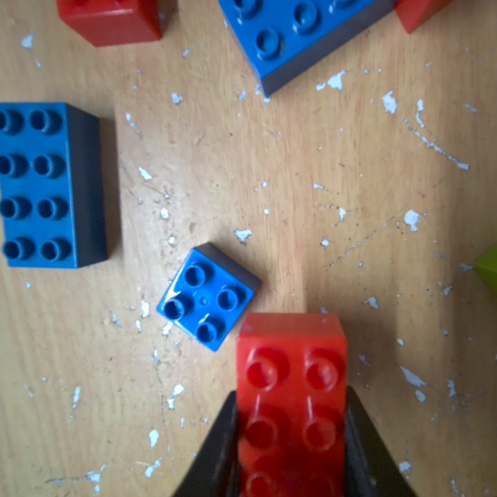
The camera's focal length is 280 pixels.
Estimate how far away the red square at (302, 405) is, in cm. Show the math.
True size ~ 3.0 cm
Edges: (237, 405), (345, 405)
Size in pixels = 345 - 237 = 108 px
Distance from the camera = focal length * true size / size in pixels = 280 * 3.0 / 108 = 7.8 cm
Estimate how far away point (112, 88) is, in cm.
12.5
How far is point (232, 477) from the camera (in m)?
0.079
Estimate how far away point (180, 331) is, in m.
0.139
